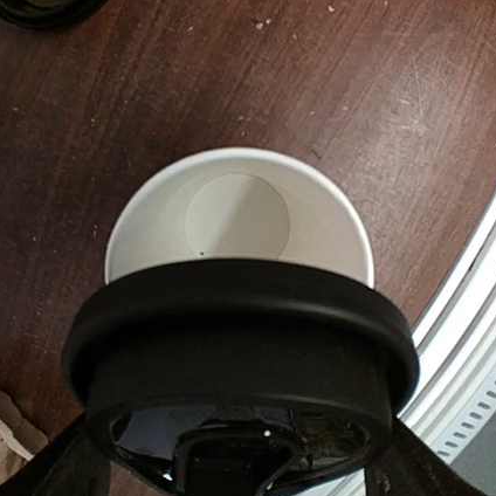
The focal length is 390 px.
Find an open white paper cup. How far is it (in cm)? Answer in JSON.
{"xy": [238, 213], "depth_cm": 20.5}
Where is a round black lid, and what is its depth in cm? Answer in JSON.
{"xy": [240, 333], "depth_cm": 6.2}
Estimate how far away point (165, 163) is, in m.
0.223
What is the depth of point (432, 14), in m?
0.200
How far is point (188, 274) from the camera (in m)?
0.064
